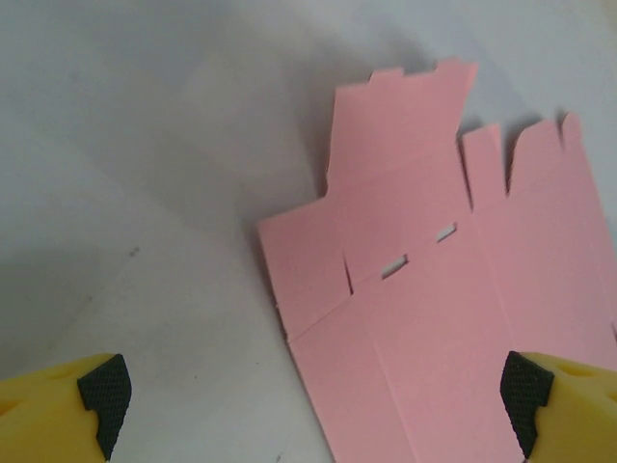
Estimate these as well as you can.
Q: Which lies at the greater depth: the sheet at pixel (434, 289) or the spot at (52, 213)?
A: the sheet at pixel (434, 289)
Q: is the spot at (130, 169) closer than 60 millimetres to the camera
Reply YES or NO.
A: NO
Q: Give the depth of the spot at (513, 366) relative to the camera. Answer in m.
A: 0.089 metres
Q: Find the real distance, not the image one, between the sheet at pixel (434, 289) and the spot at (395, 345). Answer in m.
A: 0.038 metres
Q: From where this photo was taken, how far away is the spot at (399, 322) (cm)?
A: 17.5 centimetres
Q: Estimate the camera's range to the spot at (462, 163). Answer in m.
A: 0.219 metres
